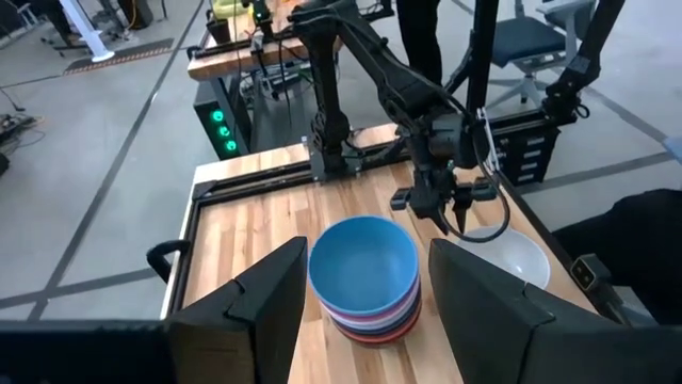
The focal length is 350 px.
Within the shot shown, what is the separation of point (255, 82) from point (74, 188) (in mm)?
1661

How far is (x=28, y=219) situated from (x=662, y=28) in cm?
555.8

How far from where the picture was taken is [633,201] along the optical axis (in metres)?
0.939

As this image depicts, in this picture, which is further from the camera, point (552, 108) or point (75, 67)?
point (75, 67)

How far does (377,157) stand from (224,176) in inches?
17.27

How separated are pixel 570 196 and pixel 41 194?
147.19 inches

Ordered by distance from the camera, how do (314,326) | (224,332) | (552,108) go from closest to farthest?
(224,332) → (314,326) → (552,108)

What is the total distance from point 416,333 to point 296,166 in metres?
0.543

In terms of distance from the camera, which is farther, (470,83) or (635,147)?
(635,147)

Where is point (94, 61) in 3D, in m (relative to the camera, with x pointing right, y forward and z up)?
(-3.684, 5.052, 1.979)

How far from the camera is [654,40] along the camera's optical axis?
3.038 meters

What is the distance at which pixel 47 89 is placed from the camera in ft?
14.620

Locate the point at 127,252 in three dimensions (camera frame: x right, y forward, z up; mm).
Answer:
(-1312, 2081, -346)

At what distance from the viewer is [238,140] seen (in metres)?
2.339

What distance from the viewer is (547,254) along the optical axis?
654 mm

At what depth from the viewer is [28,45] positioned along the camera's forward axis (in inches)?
227.70

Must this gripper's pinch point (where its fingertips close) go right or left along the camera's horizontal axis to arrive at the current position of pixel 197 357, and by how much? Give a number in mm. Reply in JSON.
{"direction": "left", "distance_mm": 28}

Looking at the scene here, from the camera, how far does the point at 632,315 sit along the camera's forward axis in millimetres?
549

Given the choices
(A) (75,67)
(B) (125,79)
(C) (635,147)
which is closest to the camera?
(C) (635,147)

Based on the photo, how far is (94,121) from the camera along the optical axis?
3.557 meters

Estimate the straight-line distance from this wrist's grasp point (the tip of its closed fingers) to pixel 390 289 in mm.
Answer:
405

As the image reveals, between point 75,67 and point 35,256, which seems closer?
point 35,256

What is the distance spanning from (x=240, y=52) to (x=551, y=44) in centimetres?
180.7

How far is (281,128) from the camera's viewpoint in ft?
9.041

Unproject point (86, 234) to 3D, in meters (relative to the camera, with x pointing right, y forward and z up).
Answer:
(-1.705, 2.272, -0.259)

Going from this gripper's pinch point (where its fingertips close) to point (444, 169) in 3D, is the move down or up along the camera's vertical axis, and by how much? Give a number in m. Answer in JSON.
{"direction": "up", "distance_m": 0.063}

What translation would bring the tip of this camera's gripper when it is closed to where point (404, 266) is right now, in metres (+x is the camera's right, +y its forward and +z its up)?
(0.078, 0.387, -0.083)
